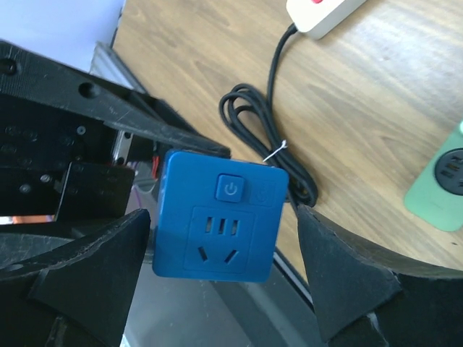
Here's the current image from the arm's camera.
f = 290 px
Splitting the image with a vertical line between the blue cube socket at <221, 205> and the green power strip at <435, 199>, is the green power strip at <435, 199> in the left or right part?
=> right
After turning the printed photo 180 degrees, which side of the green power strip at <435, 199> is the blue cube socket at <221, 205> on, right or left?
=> right
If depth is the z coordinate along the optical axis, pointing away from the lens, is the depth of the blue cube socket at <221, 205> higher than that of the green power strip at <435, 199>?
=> no
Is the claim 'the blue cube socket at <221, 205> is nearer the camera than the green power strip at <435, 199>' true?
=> yes
